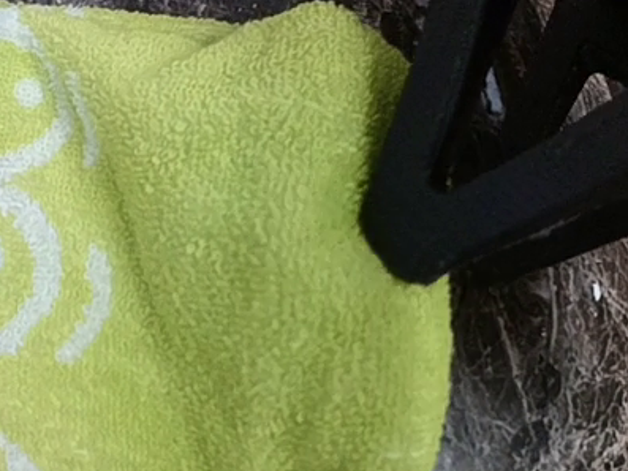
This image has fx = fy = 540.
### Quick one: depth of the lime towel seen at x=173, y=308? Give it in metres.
roughly 0.094 m

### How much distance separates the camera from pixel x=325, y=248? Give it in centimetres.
roughly 8.7 cm

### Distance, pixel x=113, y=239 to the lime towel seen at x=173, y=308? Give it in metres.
roughly 0.018 m

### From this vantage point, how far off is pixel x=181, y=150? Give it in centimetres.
roughly 9.1 cm

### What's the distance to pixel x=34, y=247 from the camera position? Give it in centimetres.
roughly 9.4 cm

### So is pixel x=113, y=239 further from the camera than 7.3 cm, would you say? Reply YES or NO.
YES

